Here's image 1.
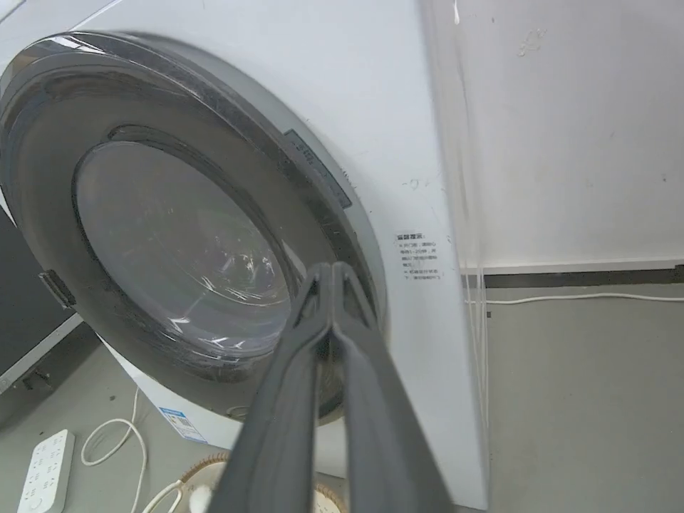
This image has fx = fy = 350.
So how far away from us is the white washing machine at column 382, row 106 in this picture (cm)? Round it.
Roughly 24 cm from the viewpoint.
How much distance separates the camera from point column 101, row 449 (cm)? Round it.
Roughly 82 cm from the viewpoint.
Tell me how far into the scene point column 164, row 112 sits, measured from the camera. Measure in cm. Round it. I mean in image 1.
Depth: 25 cm.
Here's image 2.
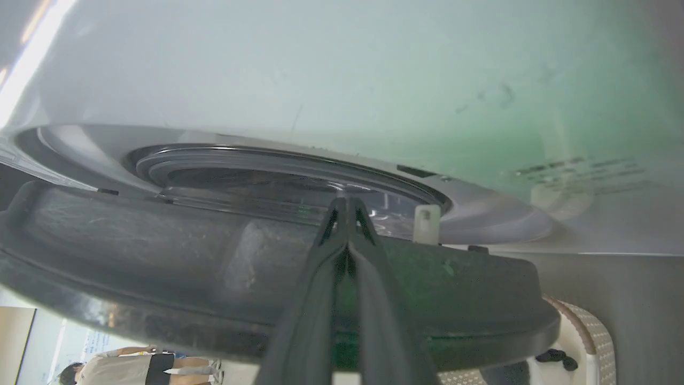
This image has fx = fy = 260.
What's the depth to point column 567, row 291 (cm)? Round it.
It's 38 cm away.
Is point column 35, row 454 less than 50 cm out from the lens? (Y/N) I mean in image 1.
N
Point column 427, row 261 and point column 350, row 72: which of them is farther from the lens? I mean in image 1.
Point column 427, row 261.
